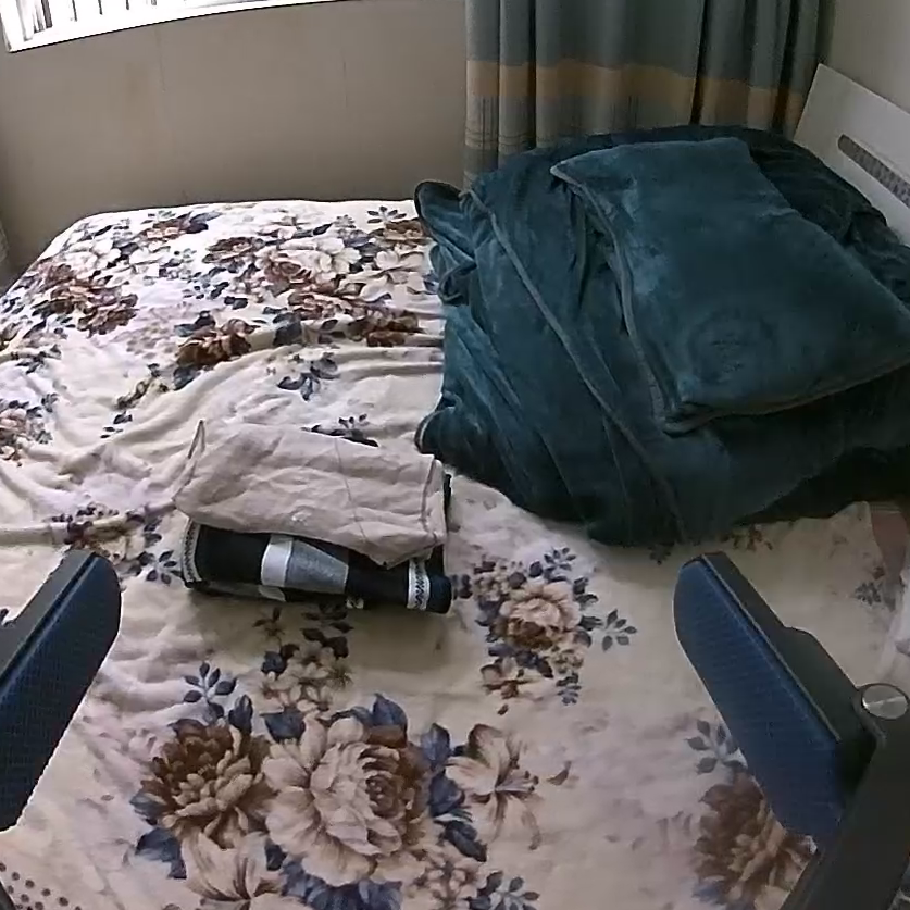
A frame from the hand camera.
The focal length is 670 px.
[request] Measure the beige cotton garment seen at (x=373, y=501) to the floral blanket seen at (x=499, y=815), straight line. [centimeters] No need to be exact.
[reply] Roughly 39 cm.
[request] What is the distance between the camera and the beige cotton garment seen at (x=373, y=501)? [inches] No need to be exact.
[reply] I'd say 31 in.
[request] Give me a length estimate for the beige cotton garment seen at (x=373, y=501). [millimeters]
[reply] 317 mm or so.
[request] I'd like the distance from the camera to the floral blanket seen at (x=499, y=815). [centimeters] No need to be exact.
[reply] The camera is 54 cm from the floral blanket seen at (x=499, y=815).
